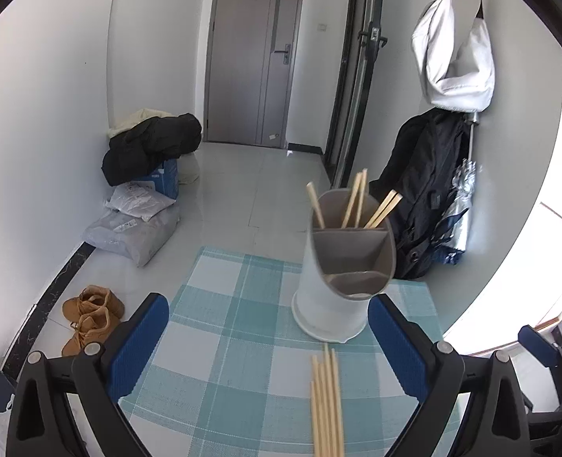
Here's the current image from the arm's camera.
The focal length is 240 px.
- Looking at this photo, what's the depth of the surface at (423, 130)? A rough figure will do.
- 43 cm.
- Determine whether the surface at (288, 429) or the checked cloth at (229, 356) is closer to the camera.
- The surface at (288, 429).
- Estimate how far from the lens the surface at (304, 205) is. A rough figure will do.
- 150 cm.
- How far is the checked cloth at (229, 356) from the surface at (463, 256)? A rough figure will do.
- 51 cm.
